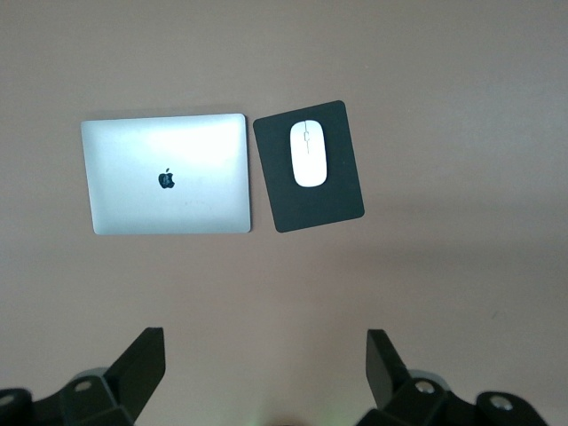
[request] Someone wants to drag the white oval mouse @ <309, 153> to the closed silver laptop @ <167, 175>. Do they drag it right or left in the picture?
[reply] left
[request] Does the white oval mouse @ <309, 153> exceed the width that fits between gripper fingers opened to 3.5 centimetres?
[reply] yes
